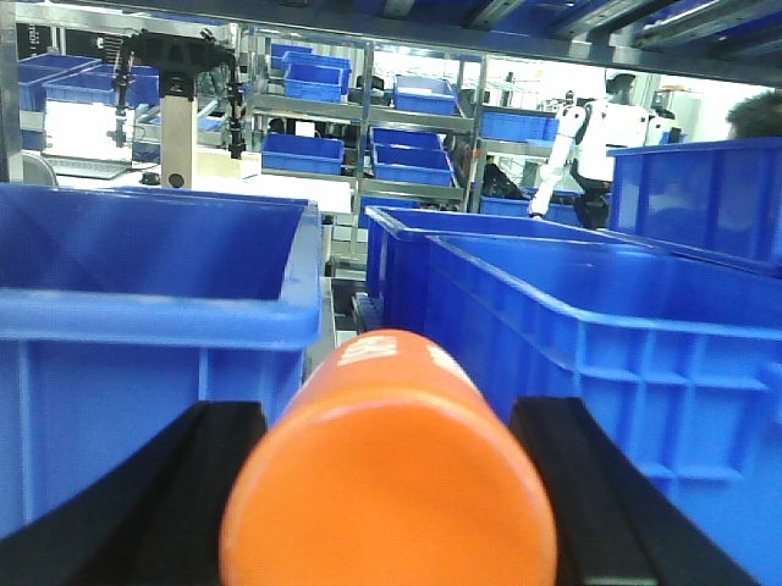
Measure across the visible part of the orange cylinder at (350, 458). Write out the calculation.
Actual size ≈ 3.8 cm
Edges: (248, 458), (527, 458)
Size in pixels = 527 - 248 = 279 px
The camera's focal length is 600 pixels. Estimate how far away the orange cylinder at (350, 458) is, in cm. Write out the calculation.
Distance = focal length · actual size / size in pixels = 600 · 3.8 / 279 = 8.2 cm
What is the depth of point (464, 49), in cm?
104.4
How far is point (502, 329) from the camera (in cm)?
40.1
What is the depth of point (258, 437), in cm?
10.5
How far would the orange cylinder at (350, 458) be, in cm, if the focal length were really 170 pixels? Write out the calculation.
Distance = focal length · actual size / size in pixels = 170 · 3.8 / 279 = 2.3 cm
